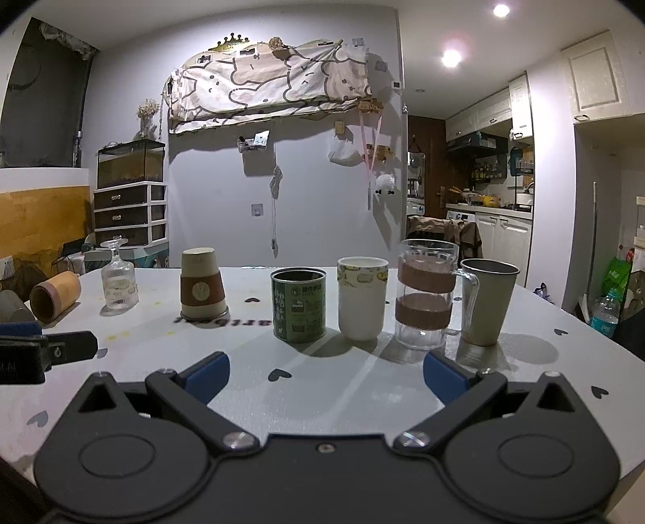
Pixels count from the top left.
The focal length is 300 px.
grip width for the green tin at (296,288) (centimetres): 6.6
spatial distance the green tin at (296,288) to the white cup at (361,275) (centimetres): 7.8
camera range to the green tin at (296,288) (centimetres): 35.6
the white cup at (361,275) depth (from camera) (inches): 13.5
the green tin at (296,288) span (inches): 4.0
